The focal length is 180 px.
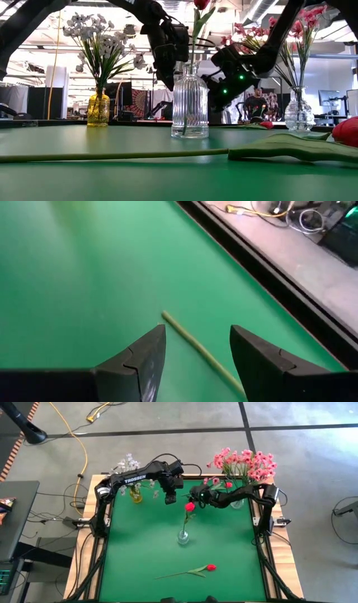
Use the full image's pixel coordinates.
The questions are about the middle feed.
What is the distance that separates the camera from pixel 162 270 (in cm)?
19.5

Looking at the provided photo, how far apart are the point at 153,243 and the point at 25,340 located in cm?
15.5

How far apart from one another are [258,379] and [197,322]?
9.2 cm

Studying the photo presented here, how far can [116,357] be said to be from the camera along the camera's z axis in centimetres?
6.7

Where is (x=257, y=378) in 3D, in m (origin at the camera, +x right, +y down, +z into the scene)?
(0.031, 0.030, 0.073)

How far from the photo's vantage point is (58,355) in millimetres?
128

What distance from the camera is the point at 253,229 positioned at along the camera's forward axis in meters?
1.919

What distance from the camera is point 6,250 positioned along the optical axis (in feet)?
0.581

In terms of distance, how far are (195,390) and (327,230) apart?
102.05 inches

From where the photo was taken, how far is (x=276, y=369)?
0.061 metres

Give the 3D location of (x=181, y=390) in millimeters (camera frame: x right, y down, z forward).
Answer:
(0, 62, 126)

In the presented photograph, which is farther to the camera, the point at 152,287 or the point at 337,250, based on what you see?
the point at 337,250

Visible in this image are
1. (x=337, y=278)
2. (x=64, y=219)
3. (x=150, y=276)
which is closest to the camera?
(x=150, y=276)

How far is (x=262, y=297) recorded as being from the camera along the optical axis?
0.630 ft

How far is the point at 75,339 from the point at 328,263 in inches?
88.97

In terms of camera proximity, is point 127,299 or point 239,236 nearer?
point 127,299

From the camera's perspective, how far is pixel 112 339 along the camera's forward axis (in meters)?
0.141

